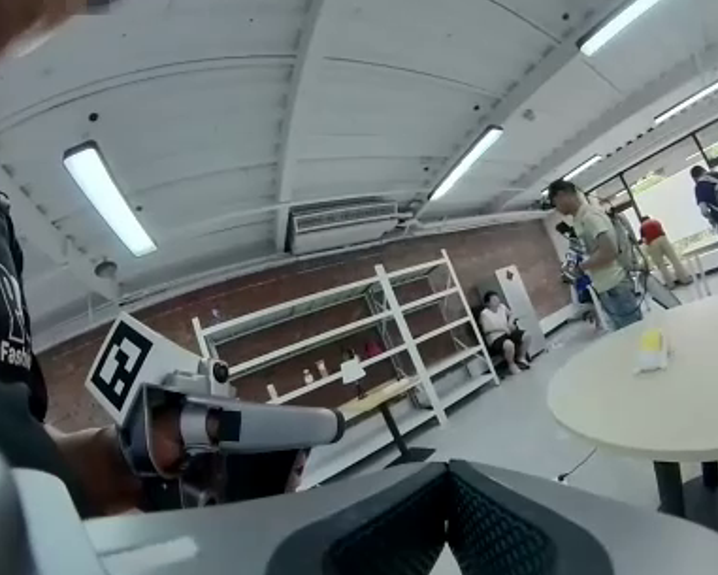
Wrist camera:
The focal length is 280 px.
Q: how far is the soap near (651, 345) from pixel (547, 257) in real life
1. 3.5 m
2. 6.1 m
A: 2
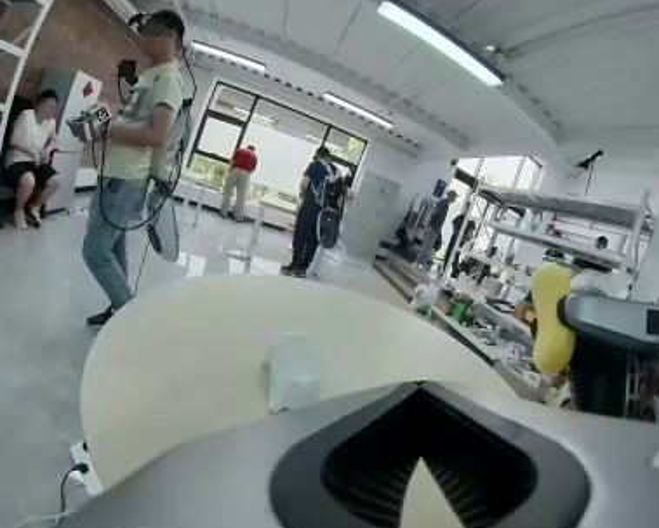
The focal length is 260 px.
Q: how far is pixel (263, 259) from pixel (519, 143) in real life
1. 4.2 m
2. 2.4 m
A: 1
